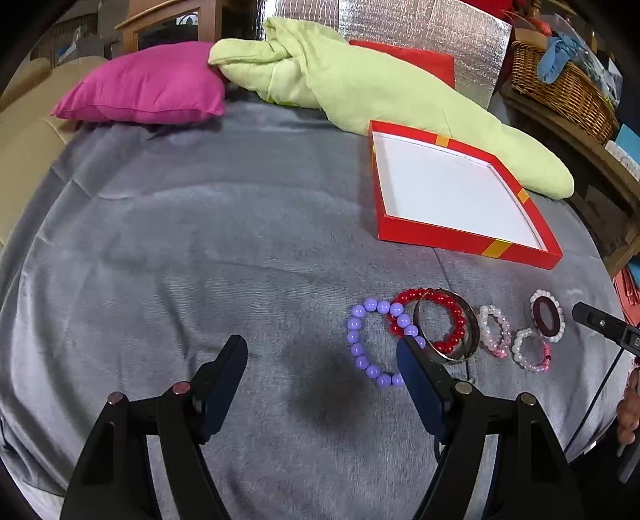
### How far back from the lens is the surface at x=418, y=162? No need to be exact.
31 cm

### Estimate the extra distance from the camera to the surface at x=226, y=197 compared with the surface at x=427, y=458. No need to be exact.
13 cm

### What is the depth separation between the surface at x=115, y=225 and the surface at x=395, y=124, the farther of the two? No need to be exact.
15 cm

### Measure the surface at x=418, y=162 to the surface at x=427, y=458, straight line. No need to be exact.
35 cm

